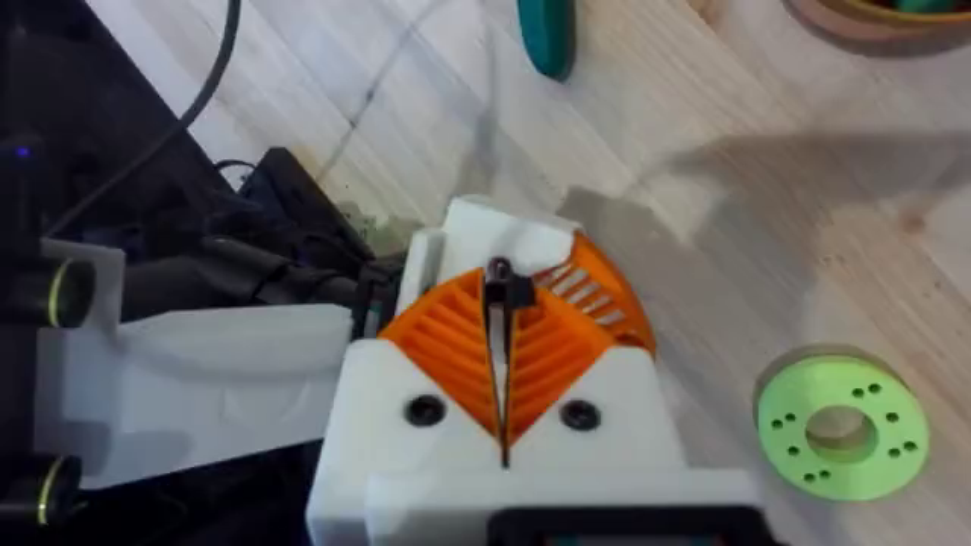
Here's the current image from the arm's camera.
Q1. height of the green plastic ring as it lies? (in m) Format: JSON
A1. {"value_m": 0.019}

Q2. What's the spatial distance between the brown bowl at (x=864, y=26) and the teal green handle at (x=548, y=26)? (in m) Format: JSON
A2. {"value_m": 0.166}

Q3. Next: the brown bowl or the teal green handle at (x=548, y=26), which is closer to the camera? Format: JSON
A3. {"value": "brown bowl"}

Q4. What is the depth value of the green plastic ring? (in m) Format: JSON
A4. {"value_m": 0.322}

